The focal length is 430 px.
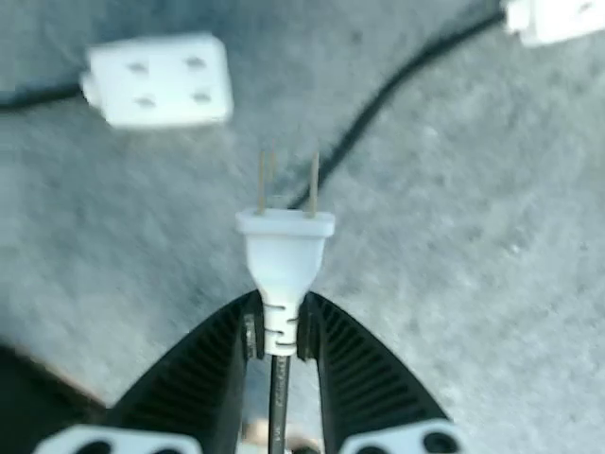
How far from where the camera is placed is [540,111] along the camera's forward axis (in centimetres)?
18.7

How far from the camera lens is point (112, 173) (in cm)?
19.2

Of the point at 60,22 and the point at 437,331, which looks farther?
the point at 437,331

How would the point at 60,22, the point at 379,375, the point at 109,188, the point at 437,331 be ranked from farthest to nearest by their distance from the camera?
the point at 437,331, the point at 109,188, the point at 60,22, the point at 379,375

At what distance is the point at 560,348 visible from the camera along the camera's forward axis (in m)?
0.228

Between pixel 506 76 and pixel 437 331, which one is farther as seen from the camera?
pixel 437 331

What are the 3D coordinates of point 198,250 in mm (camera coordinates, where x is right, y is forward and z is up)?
(-55, 205, -11)

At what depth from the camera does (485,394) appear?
9.30 inches

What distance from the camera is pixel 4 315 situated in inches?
8.59

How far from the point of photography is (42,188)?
19.5 cm

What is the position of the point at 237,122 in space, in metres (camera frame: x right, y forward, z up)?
(-0.033, 0.185, 0.046)

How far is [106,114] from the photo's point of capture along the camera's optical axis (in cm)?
17.1

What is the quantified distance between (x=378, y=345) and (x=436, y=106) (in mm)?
121

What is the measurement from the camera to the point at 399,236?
0.206 m

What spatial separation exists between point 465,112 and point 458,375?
0.139m

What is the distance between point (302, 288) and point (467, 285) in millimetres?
130

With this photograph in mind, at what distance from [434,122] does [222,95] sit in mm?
91

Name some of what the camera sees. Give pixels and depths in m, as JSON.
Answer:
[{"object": "held plug", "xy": [285, 250], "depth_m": 0.107}, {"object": "facing socket", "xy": [159, 79], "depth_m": 0.166}]
